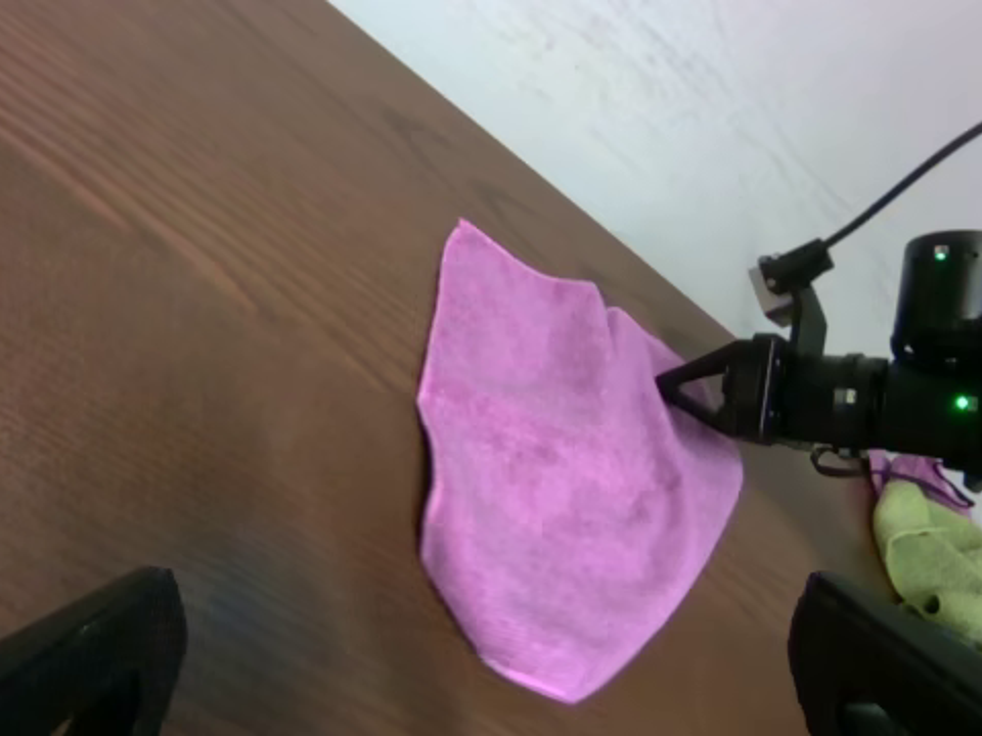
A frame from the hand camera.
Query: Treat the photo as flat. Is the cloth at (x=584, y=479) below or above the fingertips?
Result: above
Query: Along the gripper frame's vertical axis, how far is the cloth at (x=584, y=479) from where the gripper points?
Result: down by 0.148 meters
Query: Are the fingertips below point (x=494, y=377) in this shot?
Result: yes
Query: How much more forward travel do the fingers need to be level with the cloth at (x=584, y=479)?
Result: 0.238 meters
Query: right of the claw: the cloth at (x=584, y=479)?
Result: yes
